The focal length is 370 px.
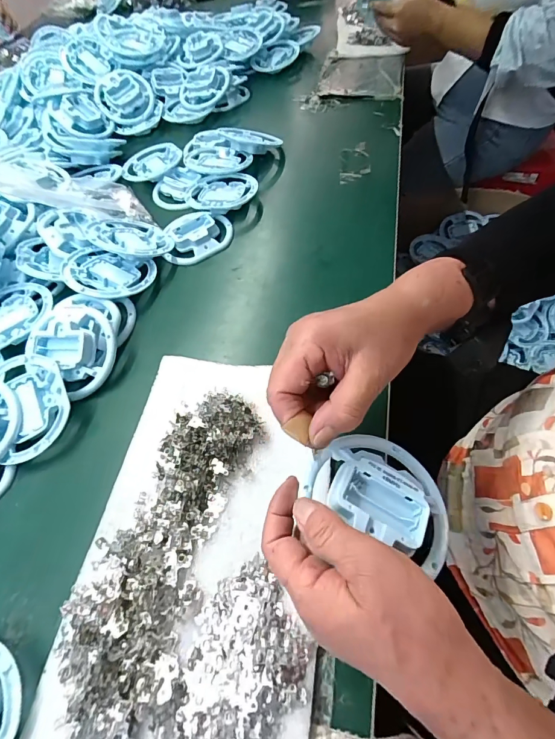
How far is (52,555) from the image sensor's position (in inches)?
13.16

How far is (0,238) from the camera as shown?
1.649ft

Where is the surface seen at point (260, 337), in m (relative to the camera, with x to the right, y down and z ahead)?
(-0.018, -0.038, 0.410)

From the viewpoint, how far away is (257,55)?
744 mm

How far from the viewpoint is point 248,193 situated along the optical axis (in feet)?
1.706

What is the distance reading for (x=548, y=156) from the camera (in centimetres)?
80.5

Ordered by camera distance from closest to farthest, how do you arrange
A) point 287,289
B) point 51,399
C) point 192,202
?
point 51,399
point 287,289
point 192,202

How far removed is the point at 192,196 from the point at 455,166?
63.0 cm

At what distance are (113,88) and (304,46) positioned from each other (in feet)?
1.362

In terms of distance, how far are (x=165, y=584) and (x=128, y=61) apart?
90.9 centimetres

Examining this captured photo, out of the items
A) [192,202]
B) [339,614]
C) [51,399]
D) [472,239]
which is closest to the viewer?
[339,614]

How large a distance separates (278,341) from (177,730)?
30.6 centimetres

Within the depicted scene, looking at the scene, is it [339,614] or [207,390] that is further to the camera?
[207,390]

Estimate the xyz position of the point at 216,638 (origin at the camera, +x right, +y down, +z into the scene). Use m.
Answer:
(-0.041, 0.183, 0.268)

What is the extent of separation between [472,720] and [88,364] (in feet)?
1.308

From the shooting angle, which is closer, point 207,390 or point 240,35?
point 207,390

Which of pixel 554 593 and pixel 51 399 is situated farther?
pixel 51 399

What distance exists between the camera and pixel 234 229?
52.7 centimetres

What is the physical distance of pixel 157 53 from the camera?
714mm

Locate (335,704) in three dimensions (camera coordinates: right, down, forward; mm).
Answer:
(38, 214, 252)

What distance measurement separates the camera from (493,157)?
0.790 m

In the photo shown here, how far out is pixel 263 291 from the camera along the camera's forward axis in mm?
448

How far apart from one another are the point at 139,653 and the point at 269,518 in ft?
0.421
